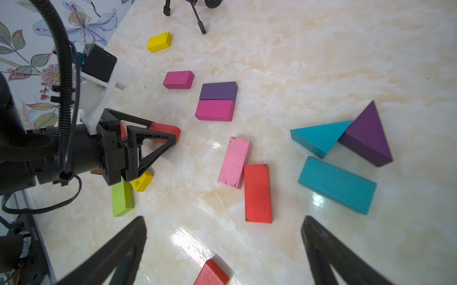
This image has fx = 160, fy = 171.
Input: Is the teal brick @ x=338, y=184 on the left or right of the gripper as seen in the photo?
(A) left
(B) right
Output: (B)
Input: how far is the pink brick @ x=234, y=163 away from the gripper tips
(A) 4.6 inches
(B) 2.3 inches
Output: (A)
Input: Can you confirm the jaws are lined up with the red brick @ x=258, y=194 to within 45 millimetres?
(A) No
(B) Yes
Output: (A)
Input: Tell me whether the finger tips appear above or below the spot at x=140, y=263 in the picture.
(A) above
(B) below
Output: (A)
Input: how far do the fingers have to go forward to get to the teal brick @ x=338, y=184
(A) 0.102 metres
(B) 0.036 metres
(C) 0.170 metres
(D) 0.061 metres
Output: (D)
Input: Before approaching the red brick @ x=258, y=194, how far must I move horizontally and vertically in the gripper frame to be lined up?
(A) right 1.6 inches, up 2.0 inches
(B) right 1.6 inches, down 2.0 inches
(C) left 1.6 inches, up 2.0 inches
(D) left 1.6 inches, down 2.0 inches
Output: (B)
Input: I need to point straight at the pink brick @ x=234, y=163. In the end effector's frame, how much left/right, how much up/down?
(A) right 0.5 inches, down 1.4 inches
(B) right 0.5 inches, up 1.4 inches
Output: (A)
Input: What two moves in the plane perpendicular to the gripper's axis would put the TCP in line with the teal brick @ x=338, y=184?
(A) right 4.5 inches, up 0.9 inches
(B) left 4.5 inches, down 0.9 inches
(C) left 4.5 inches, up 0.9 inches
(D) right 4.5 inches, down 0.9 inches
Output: (D)
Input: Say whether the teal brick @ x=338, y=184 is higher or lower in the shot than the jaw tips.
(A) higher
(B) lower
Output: (A)
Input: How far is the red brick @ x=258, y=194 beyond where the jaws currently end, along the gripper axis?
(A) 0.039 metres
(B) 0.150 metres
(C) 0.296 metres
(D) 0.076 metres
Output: (D)
